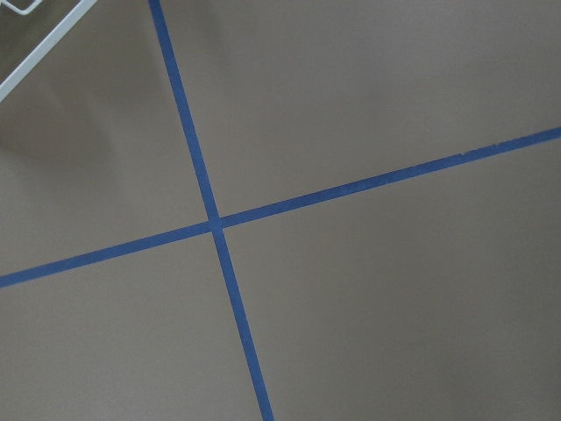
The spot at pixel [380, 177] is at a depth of 14.4 inches.
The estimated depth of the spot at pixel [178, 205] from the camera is 14.1 inches.
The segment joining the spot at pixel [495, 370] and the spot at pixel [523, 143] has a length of 8.4 inches.
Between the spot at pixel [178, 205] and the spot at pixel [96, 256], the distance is 3.3 inches.
